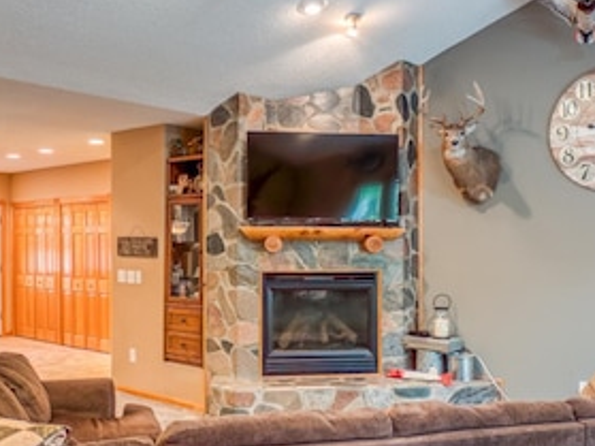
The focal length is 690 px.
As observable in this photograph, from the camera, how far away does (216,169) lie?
5623 mm

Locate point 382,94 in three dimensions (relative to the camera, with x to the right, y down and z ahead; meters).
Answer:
(0.70, -1.03, 5.59)

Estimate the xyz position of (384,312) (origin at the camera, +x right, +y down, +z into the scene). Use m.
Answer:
(0.71, 0.72, 5.48)

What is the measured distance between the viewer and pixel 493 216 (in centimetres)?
527

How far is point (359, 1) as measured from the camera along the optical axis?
460 cm

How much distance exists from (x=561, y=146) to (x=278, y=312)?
249cm

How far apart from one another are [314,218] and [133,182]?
204cm

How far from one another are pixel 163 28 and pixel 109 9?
0.43 meters

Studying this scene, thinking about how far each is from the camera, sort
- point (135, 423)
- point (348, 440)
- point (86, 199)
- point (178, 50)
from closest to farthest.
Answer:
point (348, 440) → point (135, 423) → point (178, 50) → point (86, 199)

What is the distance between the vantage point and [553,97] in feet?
16.4

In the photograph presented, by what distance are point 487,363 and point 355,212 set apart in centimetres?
156

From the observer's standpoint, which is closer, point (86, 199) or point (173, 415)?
point (173, 415)

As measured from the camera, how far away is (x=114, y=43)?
456 cm

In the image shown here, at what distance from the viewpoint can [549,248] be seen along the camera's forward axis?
16.5ft

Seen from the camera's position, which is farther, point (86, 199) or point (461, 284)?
point (86, 199)

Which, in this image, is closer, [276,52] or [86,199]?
[276,52]

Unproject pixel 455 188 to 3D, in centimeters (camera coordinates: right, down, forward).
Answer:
(126, -27, 545)

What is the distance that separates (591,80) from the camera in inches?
190

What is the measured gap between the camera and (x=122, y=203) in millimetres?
6605

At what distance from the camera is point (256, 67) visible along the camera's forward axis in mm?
5154

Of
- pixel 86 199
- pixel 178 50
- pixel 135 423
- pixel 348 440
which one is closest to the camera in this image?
pixel 348 440

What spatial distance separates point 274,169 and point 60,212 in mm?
5066

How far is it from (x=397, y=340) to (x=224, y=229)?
1647mm
